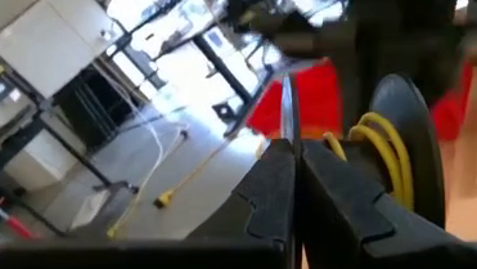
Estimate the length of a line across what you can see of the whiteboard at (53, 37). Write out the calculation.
True size: about 72.8 cm
Edge pixels: (28, 8), (81, 69)
Size in the image = sqrt((81 - 28)^2 + (69 - 8)^2) = 81 px
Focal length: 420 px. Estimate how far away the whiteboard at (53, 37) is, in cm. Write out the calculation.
Depth = focal length * true size / size in the image = 420 * 72.8 / 81 = 377.5 cm
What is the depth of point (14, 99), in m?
3.09
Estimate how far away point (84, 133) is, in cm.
454.1
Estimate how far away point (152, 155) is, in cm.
386.4
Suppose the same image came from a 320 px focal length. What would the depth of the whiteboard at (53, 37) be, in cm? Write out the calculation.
Depth = focal length * true size / size in the image = 320 * 72.8 / 81 = 287.6 cm
